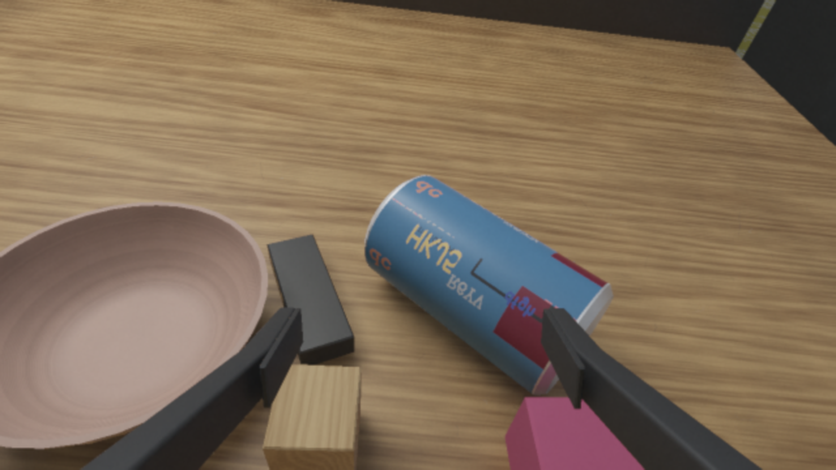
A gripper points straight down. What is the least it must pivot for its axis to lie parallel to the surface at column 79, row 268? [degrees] Approx. 43 deg
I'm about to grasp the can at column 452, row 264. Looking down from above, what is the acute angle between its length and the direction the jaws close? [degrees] Approx. 42 deg
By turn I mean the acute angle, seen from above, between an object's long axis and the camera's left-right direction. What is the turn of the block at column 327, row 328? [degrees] Approx. 66 deg
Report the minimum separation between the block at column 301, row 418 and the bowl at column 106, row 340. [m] Approx. 0.02 m
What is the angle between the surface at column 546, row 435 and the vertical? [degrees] Approx. 90 deg
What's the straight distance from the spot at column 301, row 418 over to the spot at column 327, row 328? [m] Approx. 0.07 m
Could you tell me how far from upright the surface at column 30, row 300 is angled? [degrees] Approx. 42 deg
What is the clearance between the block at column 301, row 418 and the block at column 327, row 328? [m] Approx. 0.02 m
